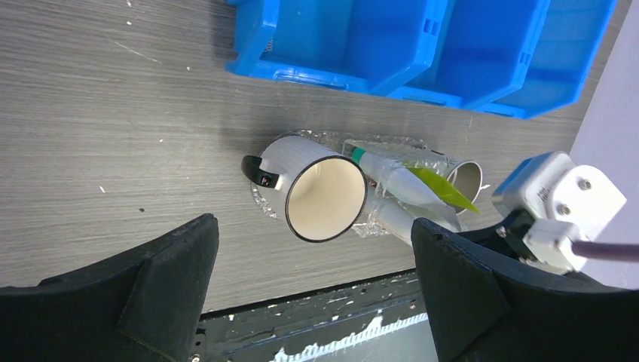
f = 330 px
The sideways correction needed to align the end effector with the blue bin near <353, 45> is 4.0 centimetres right.
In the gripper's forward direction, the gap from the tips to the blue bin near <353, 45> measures 26.4 centimetres.
